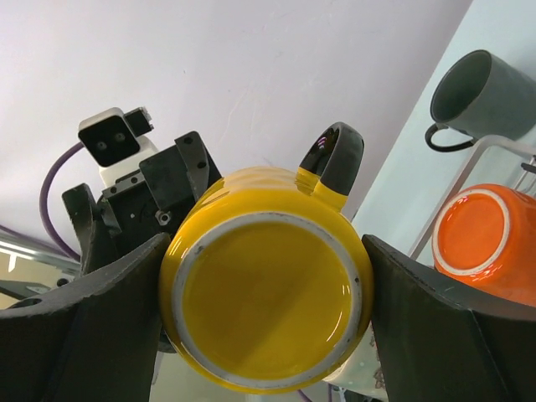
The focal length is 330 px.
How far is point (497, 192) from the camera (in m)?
0.24
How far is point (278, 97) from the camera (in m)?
0.69
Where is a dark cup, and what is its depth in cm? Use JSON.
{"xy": [482, 98], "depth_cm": 35.3}
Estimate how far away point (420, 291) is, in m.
0.09
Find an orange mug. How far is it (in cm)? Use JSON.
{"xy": [484, 230], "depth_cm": 23.7}
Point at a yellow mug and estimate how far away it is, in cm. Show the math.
Position in the image: (265, 292)
Edge pixels: (162, 267), (366, 253)
Apparent size = √((366 − 162)² + (267 − 253)²) = 204 px
True size ≈ 7.2 cm
Distance = focal length × true size ÷ apparent size = 330 × 7.2 ÷ 204 = 11.6 cm
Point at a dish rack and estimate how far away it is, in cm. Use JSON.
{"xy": [501, 161], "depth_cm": 39.9}
